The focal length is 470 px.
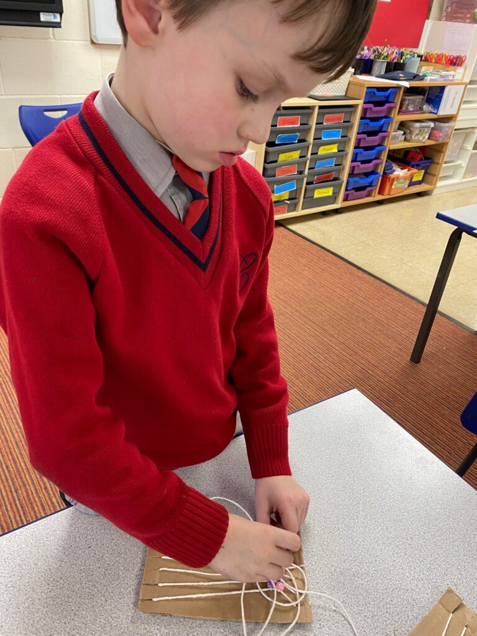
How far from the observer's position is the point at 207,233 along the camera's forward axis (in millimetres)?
584

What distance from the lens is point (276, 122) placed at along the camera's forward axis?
108 inches

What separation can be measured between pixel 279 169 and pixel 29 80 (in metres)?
1.43

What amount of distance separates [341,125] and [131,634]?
3.15m

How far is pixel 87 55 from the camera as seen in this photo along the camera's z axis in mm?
2256

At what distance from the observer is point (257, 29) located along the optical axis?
1.25ft

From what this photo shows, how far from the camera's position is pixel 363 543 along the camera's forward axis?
578 mm

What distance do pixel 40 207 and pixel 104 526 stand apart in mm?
382

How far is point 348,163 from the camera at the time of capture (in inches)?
129

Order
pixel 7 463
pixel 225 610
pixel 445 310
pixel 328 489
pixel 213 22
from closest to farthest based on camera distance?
pixel 213 22
pixel 225 610
pixel 328 489
pixel 7 463
pixel 445 310

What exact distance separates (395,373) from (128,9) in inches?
71.4

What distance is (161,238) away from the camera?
0.52 m

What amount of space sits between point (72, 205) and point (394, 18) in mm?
3898

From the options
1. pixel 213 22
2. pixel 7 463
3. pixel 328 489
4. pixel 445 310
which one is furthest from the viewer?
pixel 445 310

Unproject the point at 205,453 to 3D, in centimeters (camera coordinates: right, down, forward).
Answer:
(-5, 20, 70)

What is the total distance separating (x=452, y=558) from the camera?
57cm

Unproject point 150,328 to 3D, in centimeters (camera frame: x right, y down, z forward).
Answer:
(-10, 1, 55)

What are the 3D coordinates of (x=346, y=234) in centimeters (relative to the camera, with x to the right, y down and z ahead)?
(73, -56, 315)

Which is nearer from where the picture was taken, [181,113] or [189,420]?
[181,113]

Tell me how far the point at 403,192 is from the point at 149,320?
3681 mm

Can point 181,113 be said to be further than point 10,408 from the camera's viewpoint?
No

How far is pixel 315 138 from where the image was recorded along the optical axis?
3.04 meters

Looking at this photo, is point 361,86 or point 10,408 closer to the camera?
point 10,408
